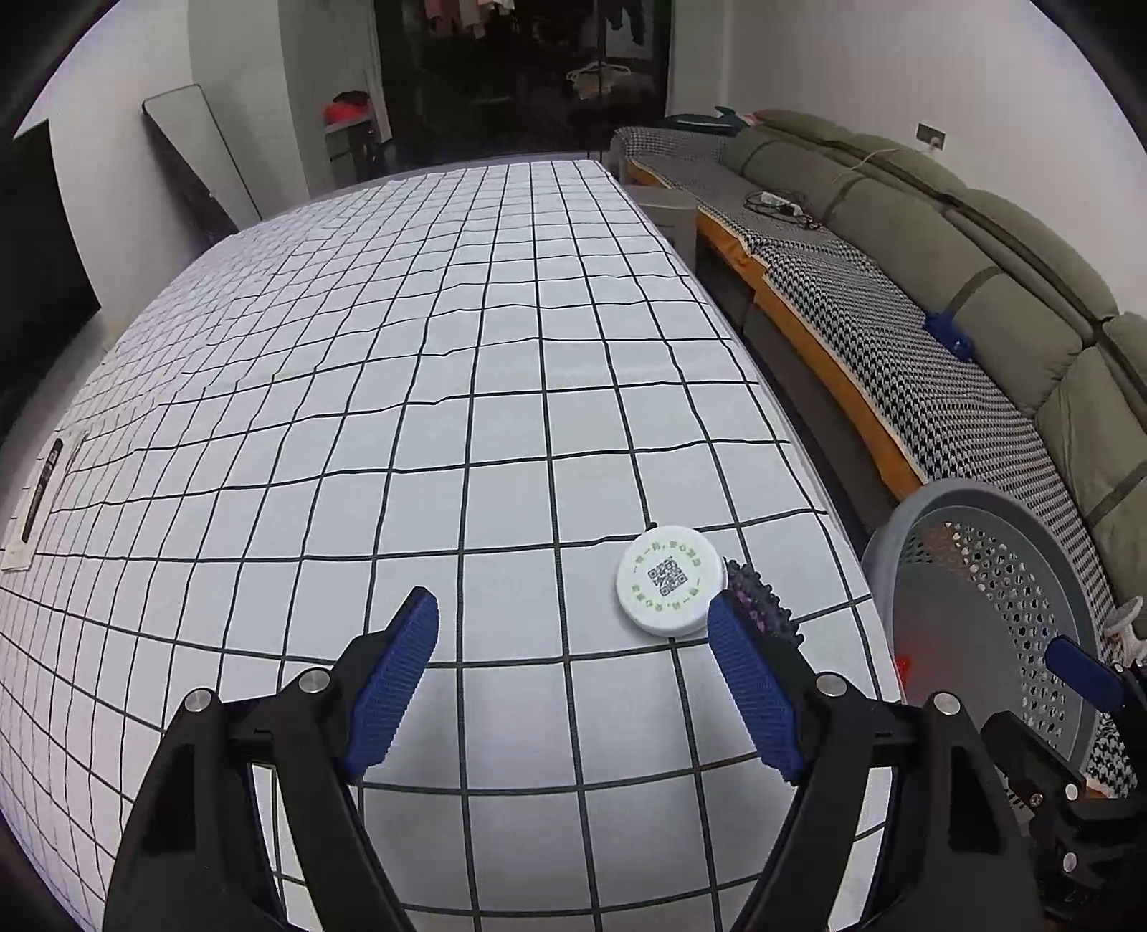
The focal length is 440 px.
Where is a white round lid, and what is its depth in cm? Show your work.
Position in the image: (671, 574)
Edge pixels: (642, 628), (696, 530)
Size in the image = sqrt((696 - 642)**2 + (628 - 530)**2) = 112 px
Actual size ~ 3.8 cm
Depth = focal length * actual size / size in the image = 440 * 3.8 / 112 = 14.9 cm
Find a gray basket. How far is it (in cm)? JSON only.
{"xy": [950, 551], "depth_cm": 26.1}
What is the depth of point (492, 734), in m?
0.130
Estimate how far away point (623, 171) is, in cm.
217.3
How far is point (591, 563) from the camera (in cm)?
17.1
